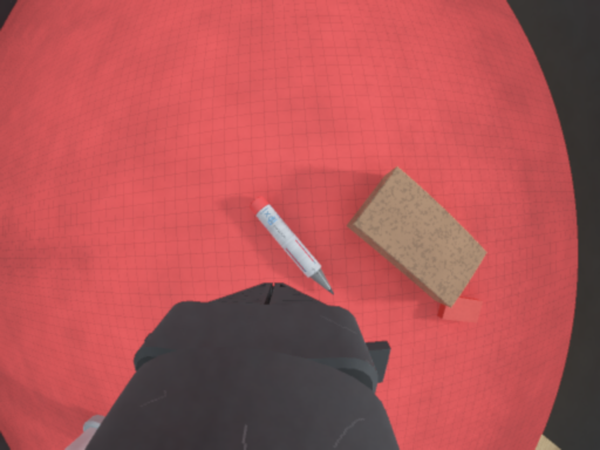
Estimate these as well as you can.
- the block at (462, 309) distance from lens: 21 centimetres
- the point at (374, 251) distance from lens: 22 centimetres
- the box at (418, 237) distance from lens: 19 centimetres
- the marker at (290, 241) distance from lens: 21 centimetres
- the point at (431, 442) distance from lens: 21 centimetres
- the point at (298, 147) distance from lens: 23 centimetres
